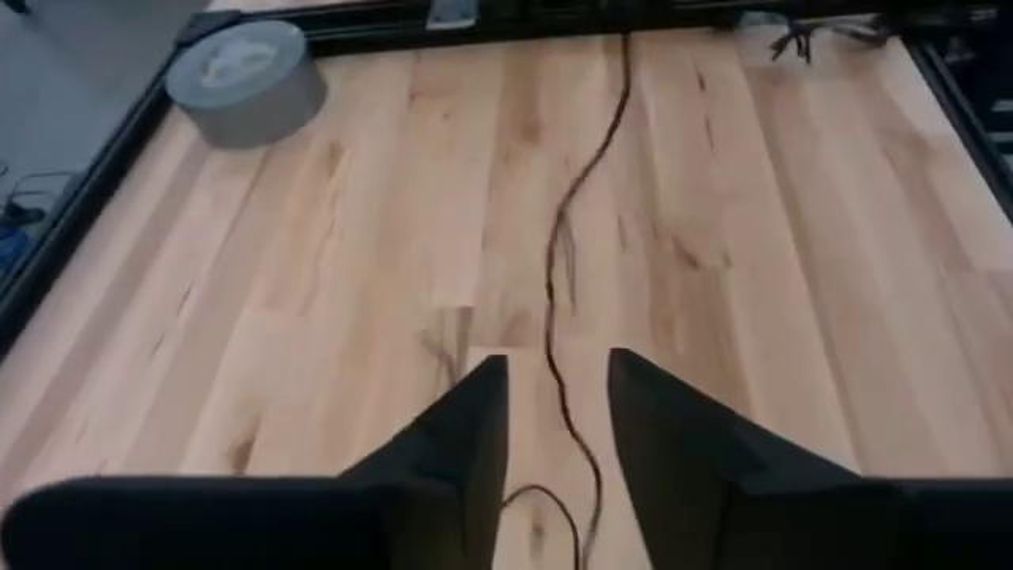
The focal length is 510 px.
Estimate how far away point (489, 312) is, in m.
0.357
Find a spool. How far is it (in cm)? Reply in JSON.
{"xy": [244, 81], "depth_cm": 46.6}
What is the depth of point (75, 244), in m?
0.437
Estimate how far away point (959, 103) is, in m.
0.413
